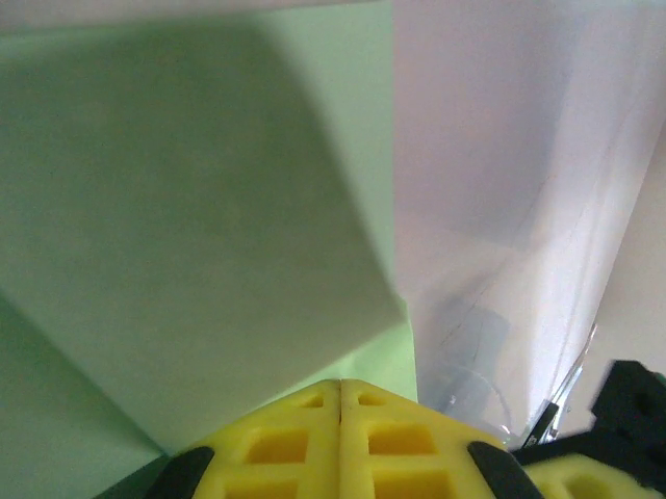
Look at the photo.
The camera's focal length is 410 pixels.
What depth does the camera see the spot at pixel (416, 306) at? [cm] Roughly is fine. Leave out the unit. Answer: 12
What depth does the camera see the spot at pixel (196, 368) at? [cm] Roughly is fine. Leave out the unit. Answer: 6
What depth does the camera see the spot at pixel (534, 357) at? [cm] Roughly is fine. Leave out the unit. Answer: 29
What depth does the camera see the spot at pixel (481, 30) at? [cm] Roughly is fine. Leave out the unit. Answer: 10
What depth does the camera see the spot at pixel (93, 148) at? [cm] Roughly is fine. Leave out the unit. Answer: 4
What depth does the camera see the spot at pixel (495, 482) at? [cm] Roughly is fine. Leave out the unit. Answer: 5
